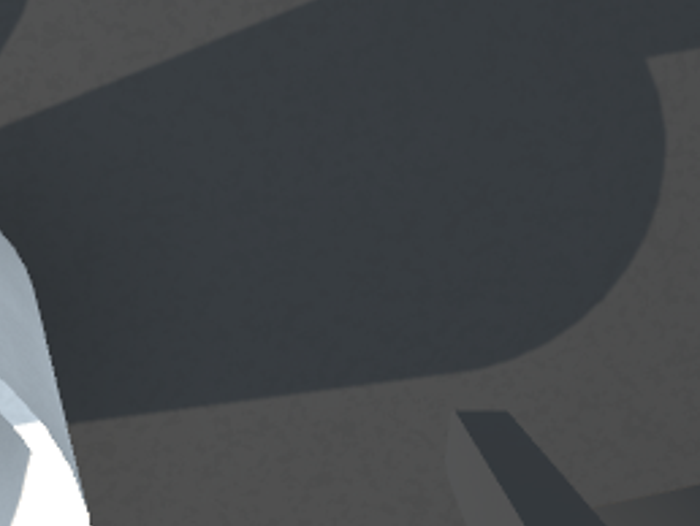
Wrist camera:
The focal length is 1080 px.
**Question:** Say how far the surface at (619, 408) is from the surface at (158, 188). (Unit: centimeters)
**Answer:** 10.7 centimeters

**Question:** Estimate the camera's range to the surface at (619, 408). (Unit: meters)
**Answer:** 0.240 meters

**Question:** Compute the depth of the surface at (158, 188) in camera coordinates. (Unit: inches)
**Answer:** 7.9 inches

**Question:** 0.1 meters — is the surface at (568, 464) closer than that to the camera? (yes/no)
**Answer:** No

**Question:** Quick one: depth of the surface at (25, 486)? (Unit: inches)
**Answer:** 6.8 inches

